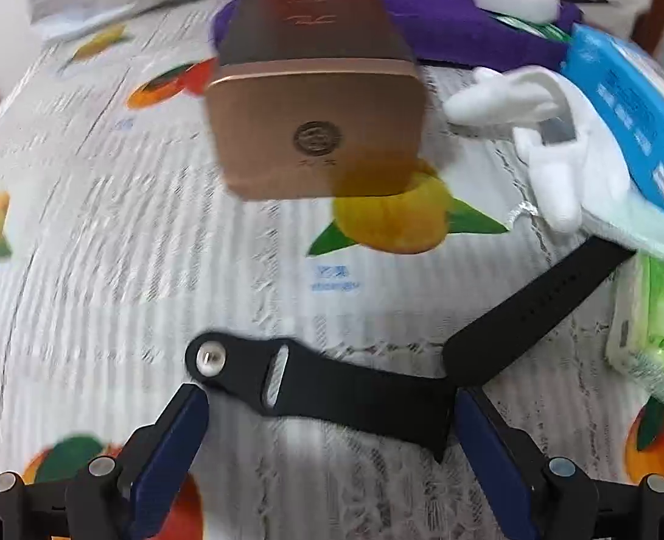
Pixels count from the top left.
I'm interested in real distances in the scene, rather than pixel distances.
The vector from pixel 193,234 to pixel 313,200 has a length of 2.1 in.
The distance separating pixel 330,46 and pixel 198,68 is roughly 5.9 in.
Measured from the camera, pixel 193,234 sits behind pixel 330,46 by 1.2 in.
Going straight from pixel 597,283 to pixel 622,323 covers 1.0 in.
Of pixel 198,68 and pixel 313,200, the lower depth value goes to pixel 313,200.
Pixel 622,323 lies at roughly 4.7 in from the camera.
